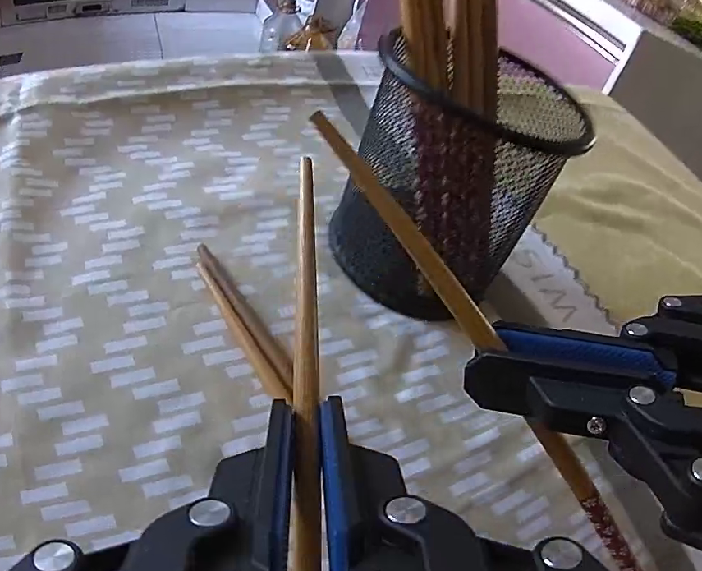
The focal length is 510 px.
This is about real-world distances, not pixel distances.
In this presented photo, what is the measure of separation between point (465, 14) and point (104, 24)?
7.252 ft

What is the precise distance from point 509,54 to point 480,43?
16mm

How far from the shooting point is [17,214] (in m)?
0.184

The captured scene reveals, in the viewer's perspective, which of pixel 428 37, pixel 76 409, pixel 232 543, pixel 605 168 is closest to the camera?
pixel 232 543

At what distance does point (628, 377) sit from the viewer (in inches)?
4.47

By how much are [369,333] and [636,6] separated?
95.4cm

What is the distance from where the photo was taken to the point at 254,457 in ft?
0.316

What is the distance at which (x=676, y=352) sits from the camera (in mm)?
129

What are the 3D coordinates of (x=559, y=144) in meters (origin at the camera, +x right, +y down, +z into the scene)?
(0.069, -0.046, 0.151)

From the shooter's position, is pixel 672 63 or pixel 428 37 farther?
pixel 672 63

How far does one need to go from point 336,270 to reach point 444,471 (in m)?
0.097

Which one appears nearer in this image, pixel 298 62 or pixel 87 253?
pixel 87 253

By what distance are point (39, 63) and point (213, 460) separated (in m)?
1.968

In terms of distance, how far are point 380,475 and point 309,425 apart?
1.11 inches

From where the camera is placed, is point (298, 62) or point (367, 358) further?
point (298, 62)

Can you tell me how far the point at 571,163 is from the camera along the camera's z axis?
354 millimetres

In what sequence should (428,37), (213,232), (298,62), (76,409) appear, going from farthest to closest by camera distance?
(298,62), (213,232), (428,37), (76,409)

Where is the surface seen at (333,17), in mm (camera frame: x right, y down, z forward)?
(-43, -927, 1582)

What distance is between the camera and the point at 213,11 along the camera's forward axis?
6.856 feet

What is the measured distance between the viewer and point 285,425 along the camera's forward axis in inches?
4.23

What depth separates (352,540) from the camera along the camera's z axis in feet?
0.247

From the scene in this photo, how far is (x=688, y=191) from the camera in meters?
0.405

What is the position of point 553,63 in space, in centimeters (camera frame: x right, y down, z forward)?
(35.5, -37.5, 75.9)
